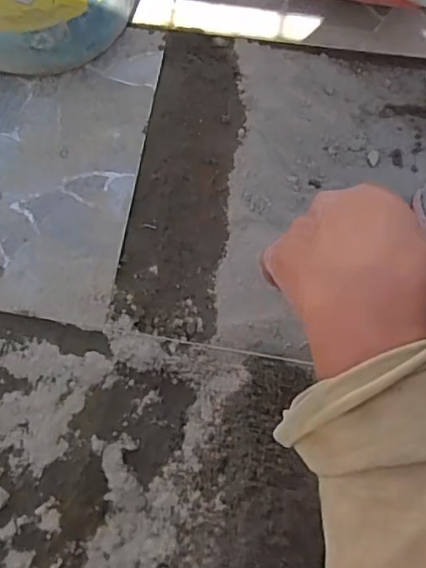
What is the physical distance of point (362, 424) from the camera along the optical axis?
0.779 ft

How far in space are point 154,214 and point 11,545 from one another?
1.182 ft

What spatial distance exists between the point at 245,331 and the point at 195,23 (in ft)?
1.37

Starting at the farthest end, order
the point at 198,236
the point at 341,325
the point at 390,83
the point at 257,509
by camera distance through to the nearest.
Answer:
the point at 390,83 → the point at 198,236 → the point at 257,509 → the point at 341,325

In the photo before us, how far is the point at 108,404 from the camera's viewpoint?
59.7 cm

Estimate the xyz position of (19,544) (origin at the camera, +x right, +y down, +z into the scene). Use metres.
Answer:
(-0.184, 0.241, 0.555)

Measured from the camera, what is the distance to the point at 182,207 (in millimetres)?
654

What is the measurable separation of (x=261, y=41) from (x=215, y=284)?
0.34m

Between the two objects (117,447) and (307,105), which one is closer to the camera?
(117,447)

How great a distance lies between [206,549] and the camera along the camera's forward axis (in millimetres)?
542

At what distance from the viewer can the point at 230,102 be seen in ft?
2.24

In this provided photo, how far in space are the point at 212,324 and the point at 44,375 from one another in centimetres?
18.6

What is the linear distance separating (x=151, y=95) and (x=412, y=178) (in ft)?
1.11

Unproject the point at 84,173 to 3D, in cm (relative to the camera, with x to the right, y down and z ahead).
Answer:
(-15.6, -13.5, 65.3)

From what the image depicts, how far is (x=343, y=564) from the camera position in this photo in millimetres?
234

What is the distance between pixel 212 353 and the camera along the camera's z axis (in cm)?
61.3

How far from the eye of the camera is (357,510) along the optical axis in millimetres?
234

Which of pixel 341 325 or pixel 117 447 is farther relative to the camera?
pixel 117 447

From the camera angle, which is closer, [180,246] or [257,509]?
[257,509]

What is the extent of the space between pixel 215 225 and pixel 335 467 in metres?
0.43

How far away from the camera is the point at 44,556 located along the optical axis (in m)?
0.55

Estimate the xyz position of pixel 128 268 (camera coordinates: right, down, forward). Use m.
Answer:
(-0.096, -0.020, 0.628)

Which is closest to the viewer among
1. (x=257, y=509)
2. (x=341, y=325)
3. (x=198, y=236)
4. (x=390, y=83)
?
(x=341, y=325)
